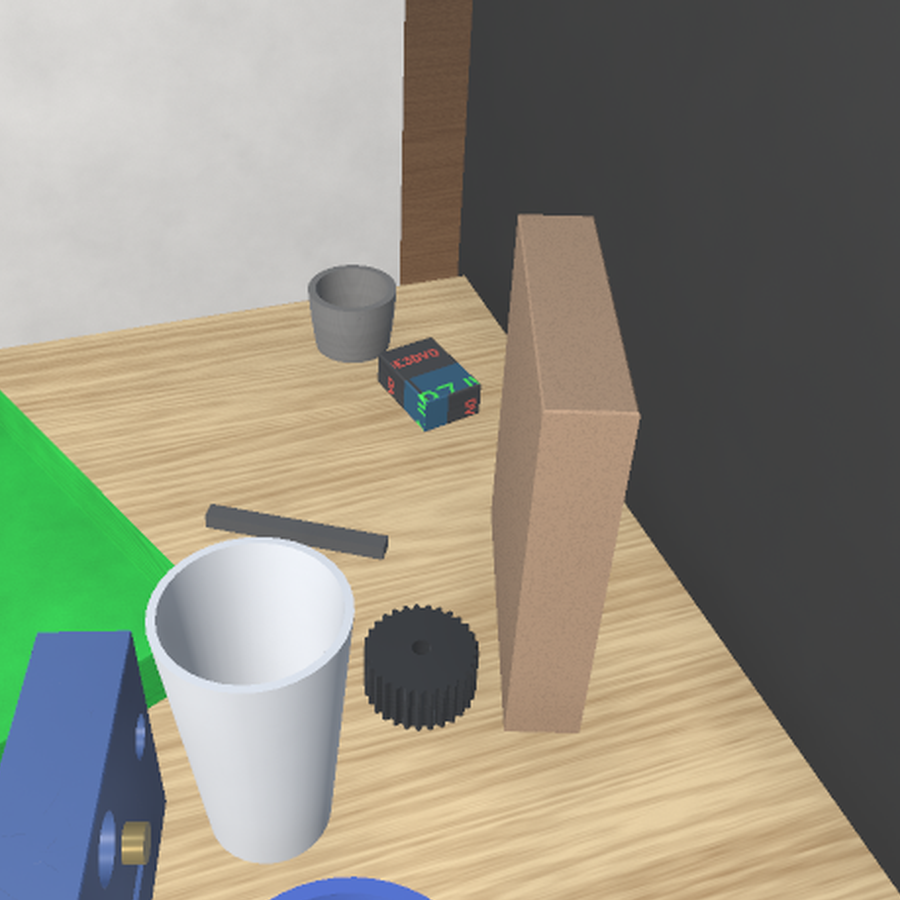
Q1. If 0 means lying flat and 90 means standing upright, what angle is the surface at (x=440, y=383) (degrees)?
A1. 0

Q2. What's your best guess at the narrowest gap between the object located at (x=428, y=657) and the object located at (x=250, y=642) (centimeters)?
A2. 3.4

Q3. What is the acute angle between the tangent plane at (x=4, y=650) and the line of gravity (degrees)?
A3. 90

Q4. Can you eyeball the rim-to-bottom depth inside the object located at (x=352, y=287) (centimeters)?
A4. 3.5

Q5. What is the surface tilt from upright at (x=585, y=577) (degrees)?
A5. 0

